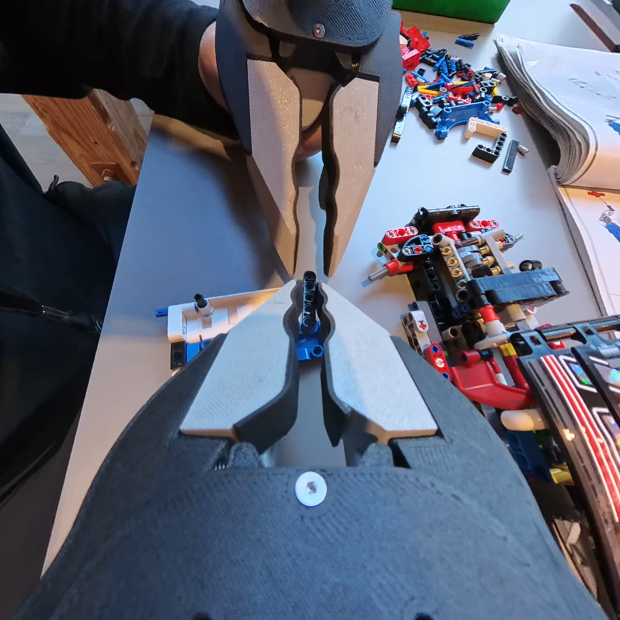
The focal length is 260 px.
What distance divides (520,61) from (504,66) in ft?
0.129

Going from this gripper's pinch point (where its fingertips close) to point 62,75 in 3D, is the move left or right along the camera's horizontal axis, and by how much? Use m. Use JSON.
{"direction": "left", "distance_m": 0.226}

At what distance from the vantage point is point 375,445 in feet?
0.198

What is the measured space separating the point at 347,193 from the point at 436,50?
0.352 m

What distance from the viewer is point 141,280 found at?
17.9 centimetres

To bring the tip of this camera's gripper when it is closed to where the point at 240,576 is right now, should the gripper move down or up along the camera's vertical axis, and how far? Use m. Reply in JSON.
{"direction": "down", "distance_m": 0.055}

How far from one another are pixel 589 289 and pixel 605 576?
199 mm

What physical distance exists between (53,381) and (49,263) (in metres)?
0.093

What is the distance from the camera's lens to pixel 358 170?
141 millimetres

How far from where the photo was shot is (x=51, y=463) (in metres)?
0.208

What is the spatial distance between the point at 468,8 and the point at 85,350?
611 mm

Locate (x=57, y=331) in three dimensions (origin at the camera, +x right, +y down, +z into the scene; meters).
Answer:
(-0.182, 0.015, 0.188)

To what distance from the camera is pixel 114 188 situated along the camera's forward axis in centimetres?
33.3

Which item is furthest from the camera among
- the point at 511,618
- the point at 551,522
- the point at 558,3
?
the point at 558,3

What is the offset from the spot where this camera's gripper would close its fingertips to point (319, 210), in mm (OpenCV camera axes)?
(8, -69, 63)

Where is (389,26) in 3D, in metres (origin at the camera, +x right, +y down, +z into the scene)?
(0.040, -0.144, 0.132)

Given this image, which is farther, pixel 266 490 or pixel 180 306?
pixel 180 306

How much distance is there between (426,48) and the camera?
310mm

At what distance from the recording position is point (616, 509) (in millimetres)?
88

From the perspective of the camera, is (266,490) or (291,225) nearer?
(266,490)

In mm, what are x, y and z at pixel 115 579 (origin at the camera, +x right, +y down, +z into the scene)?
(-29, 41, 39)

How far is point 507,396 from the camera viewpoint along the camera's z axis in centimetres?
12.7

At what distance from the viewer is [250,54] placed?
0.121 metres

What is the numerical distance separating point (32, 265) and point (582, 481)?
33.0 centimetres

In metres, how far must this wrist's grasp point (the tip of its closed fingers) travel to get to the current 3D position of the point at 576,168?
0.267

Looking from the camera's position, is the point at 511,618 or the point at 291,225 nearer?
the point at 511,618

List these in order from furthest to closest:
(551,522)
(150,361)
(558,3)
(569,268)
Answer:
1. (558,3)
2. (569,268)
3. (150,361)
4. (551,522)
